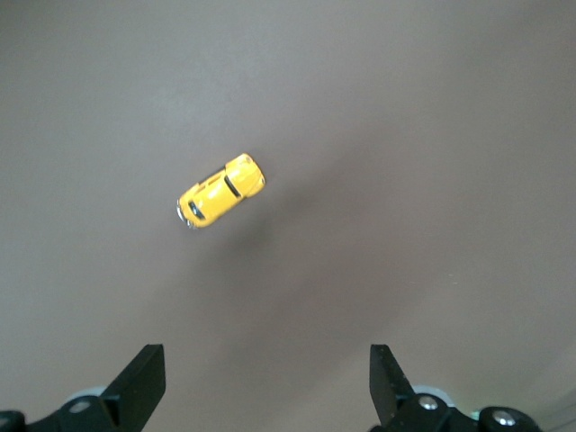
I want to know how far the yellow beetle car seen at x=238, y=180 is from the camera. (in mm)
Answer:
406
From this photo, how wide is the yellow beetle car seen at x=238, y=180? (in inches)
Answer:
1.8
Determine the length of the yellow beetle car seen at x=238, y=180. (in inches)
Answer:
4.4
